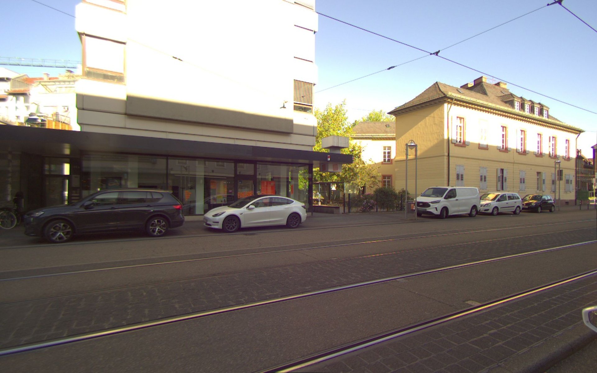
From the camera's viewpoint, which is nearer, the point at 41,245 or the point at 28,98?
the point at 41,245

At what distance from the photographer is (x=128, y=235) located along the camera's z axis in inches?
414

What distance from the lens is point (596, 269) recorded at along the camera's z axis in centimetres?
560

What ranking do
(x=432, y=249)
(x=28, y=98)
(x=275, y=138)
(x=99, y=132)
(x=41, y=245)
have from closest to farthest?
1. (x=432, y=249)
2. (x=41, y=245)
3. (x=99, y=132)
4. (x=275, y=138)
5. (x=28, y=98)

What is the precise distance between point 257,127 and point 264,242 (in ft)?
32.0

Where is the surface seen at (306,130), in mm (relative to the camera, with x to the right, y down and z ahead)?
(335, -3457, 18989)

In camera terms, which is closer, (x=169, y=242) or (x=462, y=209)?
(x=169, y=242)

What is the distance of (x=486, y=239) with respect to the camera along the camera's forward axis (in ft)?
28.6

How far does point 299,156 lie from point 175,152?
20.4ft

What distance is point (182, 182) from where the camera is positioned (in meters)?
18.5

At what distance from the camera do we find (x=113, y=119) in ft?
45.5

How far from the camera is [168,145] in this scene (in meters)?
13.3

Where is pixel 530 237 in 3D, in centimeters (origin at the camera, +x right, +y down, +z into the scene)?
(694, 142, 925)

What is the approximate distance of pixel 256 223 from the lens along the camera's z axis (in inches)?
506

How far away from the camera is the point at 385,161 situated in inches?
1705

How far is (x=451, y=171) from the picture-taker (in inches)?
1025

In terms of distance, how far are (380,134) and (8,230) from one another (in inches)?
1551

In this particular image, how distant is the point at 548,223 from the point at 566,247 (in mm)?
6576

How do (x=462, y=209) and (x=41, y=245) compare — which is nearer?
(x=41, y=245)

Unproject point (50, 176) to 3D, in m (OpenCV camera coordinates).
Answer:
(-14.02, -0.66, 17.17)

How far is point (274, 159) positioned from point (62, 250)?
1149 centimetres

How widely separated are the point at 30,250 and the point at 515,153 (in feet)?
124

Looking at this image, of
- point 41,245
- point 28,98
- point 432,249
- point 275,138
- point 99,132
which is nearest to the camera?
point 432,249
